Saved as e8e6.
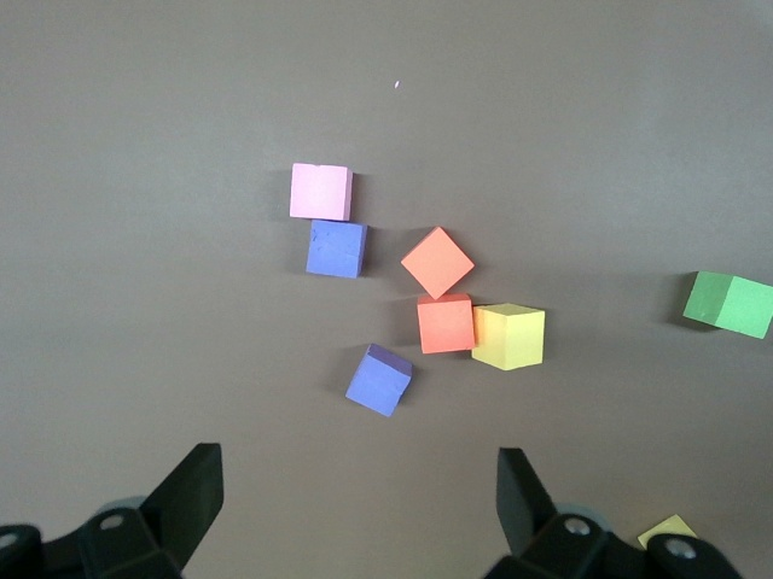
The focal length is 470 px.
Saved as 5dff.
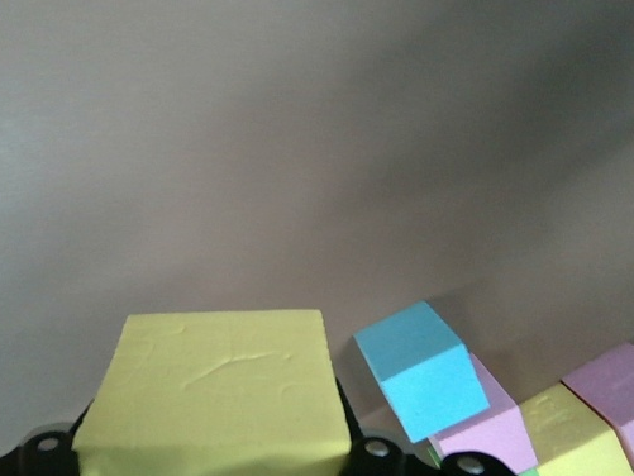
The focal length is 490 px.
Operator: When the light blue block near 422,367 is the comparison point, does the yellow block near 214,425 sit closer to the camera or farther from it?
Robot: closer
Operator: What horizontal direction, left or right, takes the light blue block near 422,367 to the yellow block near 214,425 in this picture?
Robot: left
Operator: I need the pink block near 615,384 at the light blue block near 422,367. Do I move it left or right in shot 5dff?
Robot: left
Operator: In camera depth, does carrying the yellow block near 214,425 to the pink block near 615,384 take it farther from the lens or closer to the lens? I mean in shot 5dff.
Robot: farther
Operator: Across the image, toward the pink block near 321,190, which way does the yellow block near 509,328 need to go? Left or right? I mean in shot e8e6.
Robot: left
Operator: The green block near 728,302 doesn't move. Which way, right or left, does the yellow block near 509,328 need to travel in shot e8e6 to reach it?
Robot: right
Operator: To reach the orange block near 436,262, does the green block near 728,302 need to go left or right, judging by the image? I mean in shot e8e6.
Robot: left
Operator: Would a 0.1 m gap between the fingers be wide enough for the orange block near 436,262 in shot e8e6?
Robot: Yes.
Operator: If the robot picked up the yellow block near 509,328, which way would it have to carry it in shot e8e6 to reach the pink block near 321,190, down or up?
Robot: up
